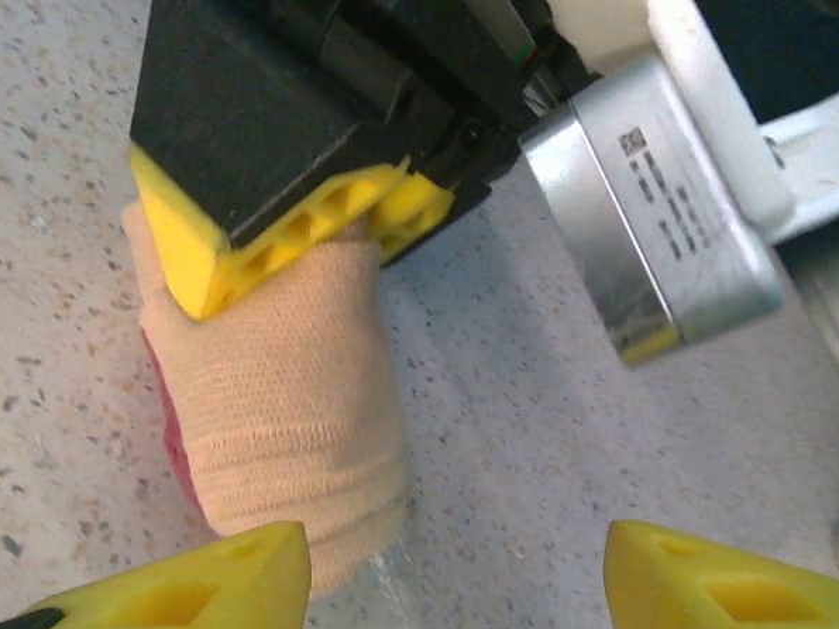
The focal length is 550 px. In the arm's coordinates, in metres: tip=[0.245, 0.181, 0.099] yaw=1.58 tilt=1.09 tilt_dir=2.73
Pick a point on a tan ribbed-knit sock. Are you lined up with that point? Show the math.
Tan ribbed-knit sock: at (279, 384)
Going straight down, the gripper lands at: (345, 569)
Offset right in the image ≈ -0.024 m
Offset up in the image ≈ 0.035 m
Image right, in the arm's axes = (cos(yaw), sin(yaw)) = (cos(1.58), sin(1.58)) = (-0.009, 1.000)
Image up, in the arm's axes = (-sin(yaw), cos(yaw)) = (-1.000, -0.009)
Move = offset right × image right + offset up × image up = -0.024 × (-0.009, 1.000) + 0.035 × (-1.000, -0.009) = (-0.035, -0.024) m
Target = tip + move = (0.245, 0.181) + (-0.035, -0.024) = (0.210, 0.157) m
Length of the move = √((-0.035)² + (-0.024)²) = 0.042 m
Lined up (within 0.02 m)? 0.042 ≥ 0.02, so no
